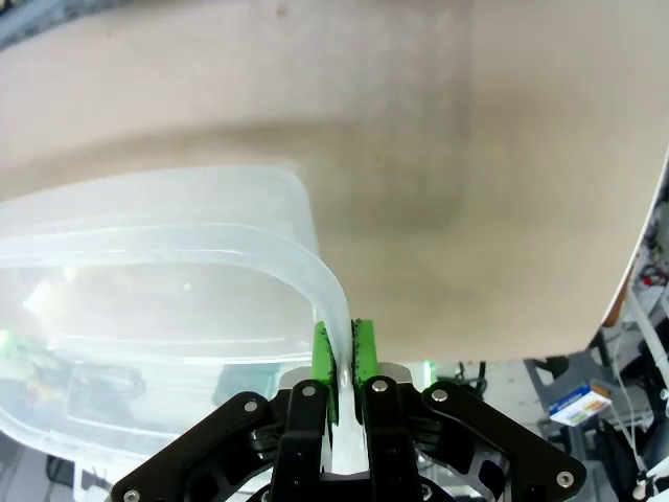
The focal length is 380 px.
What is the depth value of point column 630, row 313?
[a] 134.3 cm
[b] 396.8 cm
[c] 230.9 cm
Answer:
[a] 134.3 cm
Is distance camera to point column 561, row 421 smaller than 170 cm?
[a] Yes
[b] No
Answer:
[a] Yes
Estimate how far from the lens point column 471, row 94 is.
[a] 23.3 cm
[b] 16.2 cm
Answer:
[b] 16.2 cm
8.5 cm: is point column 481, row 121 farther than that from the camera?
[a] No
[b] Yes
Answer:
[b] Yes
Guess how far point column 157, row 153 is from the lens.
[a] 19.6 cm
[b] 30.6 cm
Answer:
[a] 19.6 cm
